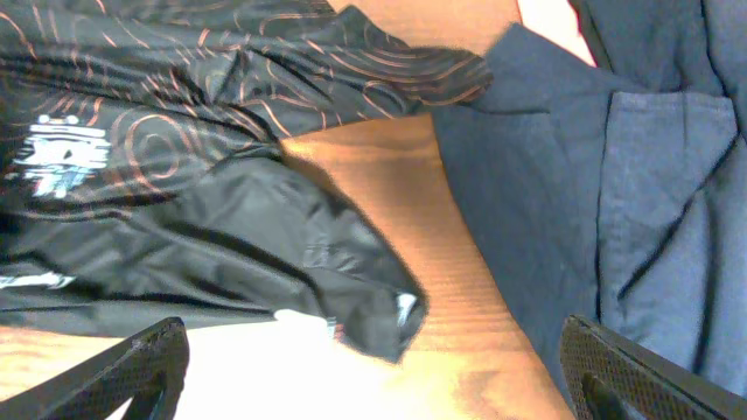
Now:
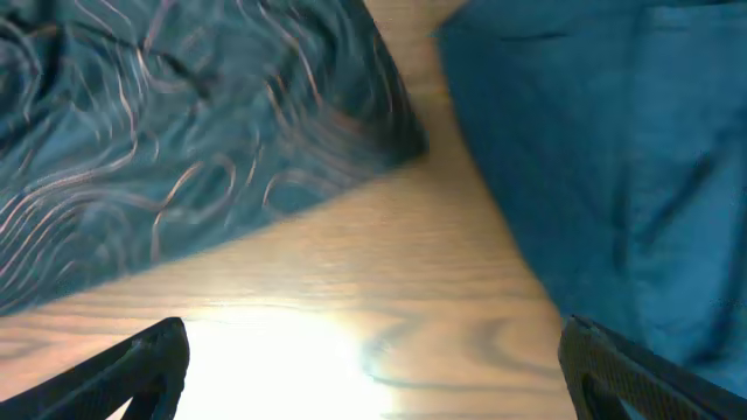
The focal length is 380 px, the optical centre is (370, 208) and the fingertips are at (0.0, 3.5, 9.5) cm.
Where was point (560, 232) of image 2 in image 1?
[545, 289]
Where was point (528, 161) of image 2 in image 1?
[514, 221]
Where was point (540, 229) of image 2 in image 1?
[526, 285]
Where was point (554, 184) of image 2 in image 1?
[539, 244]
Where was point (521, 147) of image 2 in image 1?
[507, 208]
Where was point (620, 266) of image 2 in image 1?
[600, 322]
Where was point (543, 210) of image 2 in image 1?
[528, 267]
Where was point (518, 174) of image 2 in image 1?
[505, 233]
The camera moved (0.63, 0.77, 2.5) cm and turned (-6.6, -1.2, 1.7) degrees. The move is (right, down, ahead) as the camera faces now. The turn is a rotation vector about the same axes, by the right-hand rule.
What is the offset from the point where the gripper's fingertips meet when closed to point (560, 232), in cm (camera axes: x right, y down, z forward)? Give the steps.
In image 1: (545, 289)
Lens distortion: small
Without the rotation = (545, 289) rotated by (6.6, 1.2, -1.7) degrees = (553, 239)
Shift in x = 553 - 560 = -7 px, too small to triangulate
Depth ≈ 30.0 cm
Right of the camera ≈ 15.2 cm
Down from the camera ≈ 1.9 cm
From the fingertips = (right, down, depth) - fingertips = (15.2, 1.9, 30.0) - (0.0, 3.5, 9.5) = (15.2, -1.6, 20.5) cm
Between the fingers? no
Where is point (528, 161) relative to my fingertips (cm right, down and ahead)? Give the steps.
In image 1: (514, 221)
Lens distortion: small
Without the rotation = (514, 221) rotated by (6.6, 1.2, -1.7) degrees = (523, 173)
Shift in y = 173 - 161 = 12 px
Pixels from centre = 173 - 208 = -35 px
Depth = (focal length · move down - pixels from centre · move ahead) / shift = (380 · 0.77 - (-35) · 2.5) / 12 = (292.6 - (-87.5)) / 12 = 380.1 / 12 = 31.7 cm
Right of the camera = (x - centre x) · depth / focal length = (528 - 370) · 31.7 / 380 = 13.2 cm
Down from the camera = (y - centre y) · depth / focal length = (161 - 208) · 31.7 / 380 = -3.9 cm
From the fingertips = (right, down, depth) - fingertips = (13.2, -3.9, 31.7) - (0.0, 3.5, 9.5) = (13.2, -7.4, 22.2) cm
Between the fingers? no
